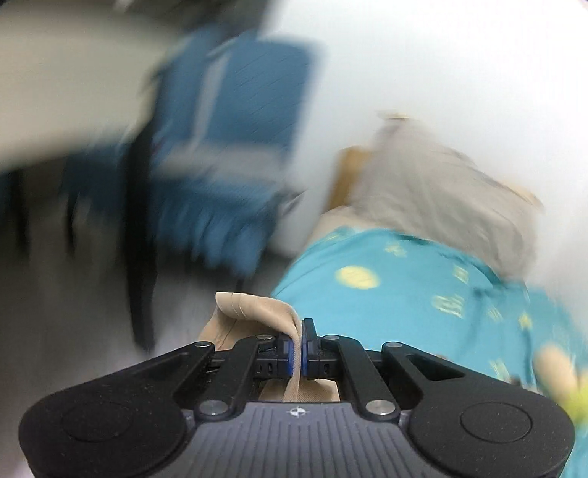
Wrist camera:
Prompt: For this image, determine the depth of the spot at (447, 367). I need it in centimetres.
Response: 7.4 centimetres

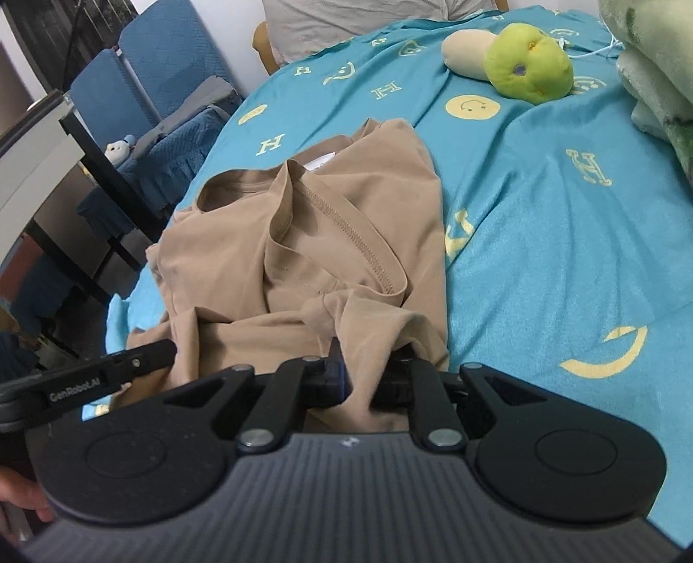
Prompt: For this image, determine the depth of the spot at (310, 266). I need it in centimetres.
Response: 19.3 centimetres

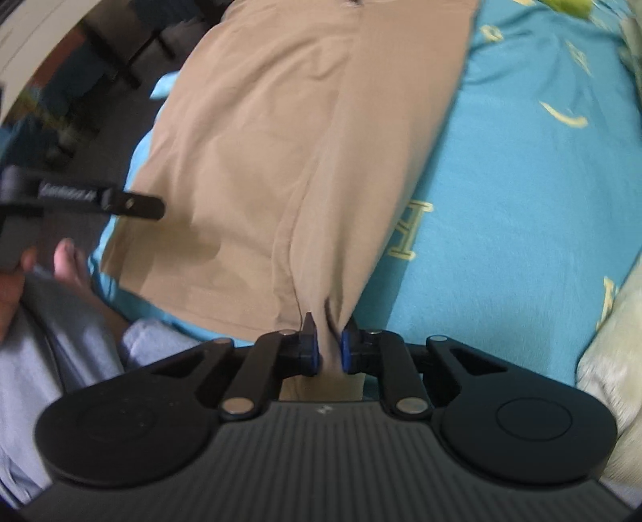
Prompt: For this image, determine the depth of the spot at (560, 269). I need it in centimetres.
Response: 17.5 centimetres

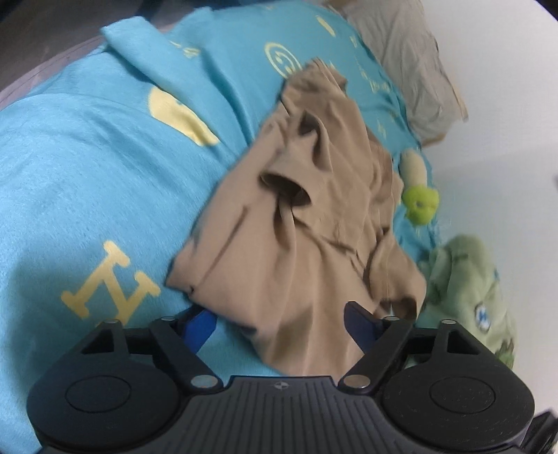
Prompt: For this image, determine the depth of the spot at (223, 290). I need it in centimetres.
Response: 13.9 centimetres

